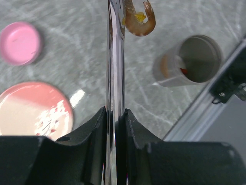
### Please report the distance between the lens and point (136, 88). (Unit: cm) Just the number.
45.0

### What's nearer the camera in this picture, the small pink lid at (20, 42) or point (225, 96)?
small pink lid at (20, 42)

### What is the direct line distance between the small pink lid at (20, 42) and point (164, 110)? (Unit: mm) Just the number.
451

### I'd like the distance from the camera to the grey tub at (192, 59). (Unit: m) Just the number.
0.415

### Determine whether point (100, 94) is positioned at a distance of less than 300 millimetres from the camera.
no

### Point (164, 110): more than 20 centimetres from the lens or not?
yes

